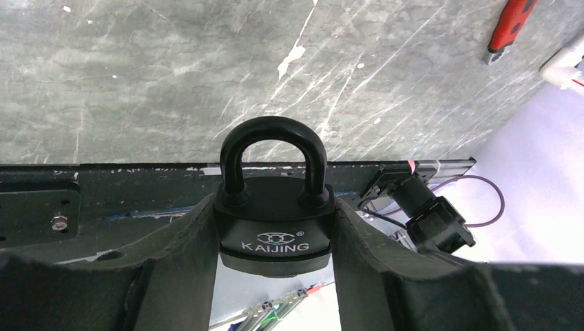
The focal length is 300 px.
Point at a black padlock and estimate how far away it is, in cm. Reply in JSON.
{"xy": [274, 210], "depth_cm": 12.2}
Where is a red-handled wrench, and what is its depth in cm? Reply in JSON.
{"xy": [507, 21], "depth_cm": 33.6}
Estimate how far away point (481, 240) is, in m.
0.71
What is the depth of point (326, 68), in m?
0.28
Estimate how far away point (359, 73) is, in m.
0.30
